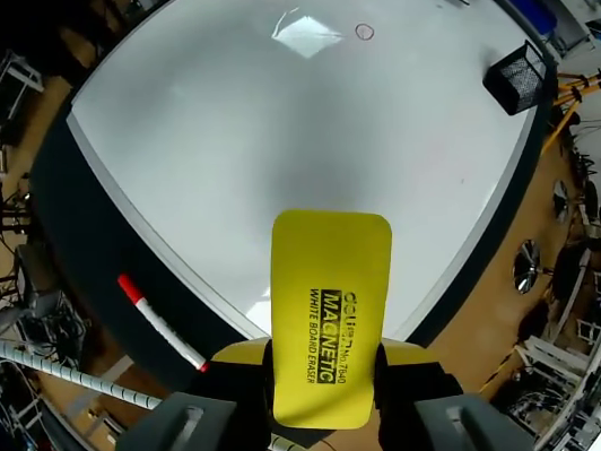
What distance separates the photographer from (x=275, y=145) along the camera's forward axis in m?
0.219

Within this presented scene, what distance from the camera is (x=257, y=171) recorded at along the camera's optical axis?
0.716ft

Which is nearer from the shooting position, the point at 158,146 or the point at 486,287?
the point at 158,146

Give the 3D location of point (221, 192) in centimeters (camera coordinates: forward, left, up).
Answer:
(21.7, 7.5, 3.1)

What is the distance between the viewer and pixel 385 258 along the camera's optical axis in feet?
0.278

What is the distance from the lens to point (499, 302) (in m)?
1.042

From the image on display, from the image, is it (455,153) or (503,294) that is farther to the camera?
(503,294)

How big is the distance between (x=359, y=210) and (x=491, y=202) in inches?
7.22

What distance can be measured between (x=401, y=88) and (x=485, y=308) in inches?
56.18

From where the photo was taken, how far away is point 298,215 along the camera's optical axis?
90 millimetres

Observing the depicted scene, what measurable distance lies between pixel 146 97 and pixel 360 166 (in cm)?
26.8

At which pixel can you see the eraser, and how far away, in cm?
[329, 313], 8.4 cm

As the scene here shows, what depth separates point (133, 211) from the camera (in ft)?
0.702

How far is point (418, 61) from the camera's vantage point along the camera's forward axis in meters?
0.224

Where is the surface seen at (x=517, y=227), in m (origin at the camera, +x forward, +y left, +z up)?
(1.046, -1.373, 0.009)

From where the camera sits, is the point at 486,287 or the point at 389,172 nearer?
the point at 389,172

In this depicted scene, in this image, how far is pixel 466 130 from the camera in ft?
0.741

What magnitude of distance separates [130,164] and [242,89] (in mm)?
149
